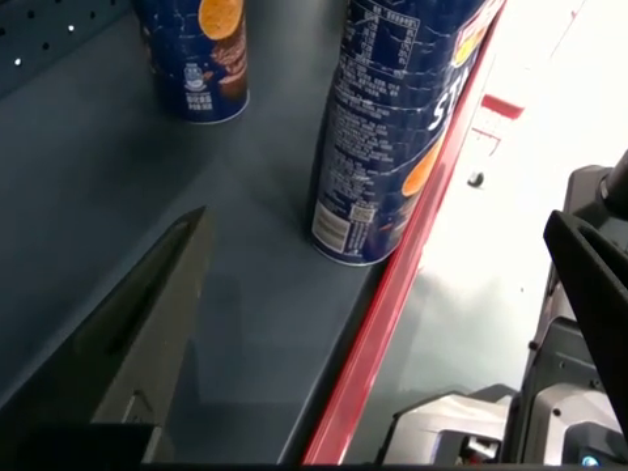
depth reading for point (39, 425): 7 cm.
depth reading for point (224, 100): 31 cm.
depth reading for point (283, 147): 31 cm.
